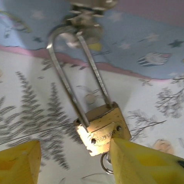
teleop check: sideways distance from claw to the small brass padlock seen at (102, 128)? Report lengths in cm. That's 1.6cm to the right.
